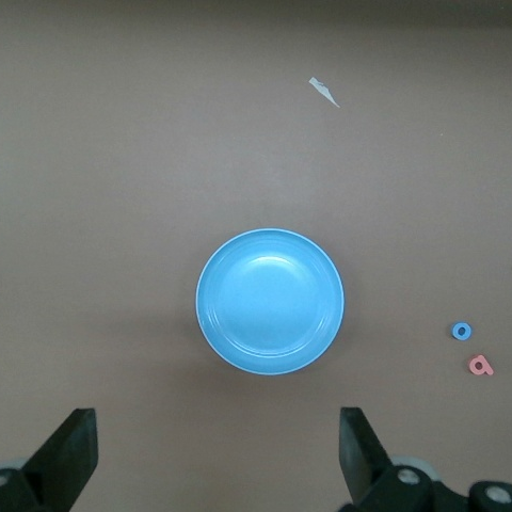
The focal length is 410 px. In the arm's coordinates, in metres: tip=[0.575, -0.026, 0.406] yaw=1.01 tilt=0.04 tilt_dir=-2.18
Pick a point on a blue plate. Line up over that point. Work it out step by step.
Blue plate: at (269, 288)
Where the gripper would land: (251, 280)
Error right in the image ~ 0.024 m
Error up in the image ~ -0.011 m
Image right, in the arm's axes = (cos(yaw), sin(yaw)) = (cos(1.01), sin(1.01)) = (0.532, 0.847)
Image up, in the arm's axes = (-sin(yaw), cos(yaw)) = (-0.847, 0.532)
Move = error right * image right + error up * image up = 0.024 * (0.532, 0.847) + (-0.011) * (-0.847, 0.532) = (0.022, 0.014) m
New position = tip + move = (0.575, -0.026) + (0.022, 0.014) = (0.597, -0.012) m
Distance to move = sqrt(0.022**2 + 0.014**2) = 0.026 m
Lined up before moving (within 0.02 m)? 0.026 >= 0.02, so no
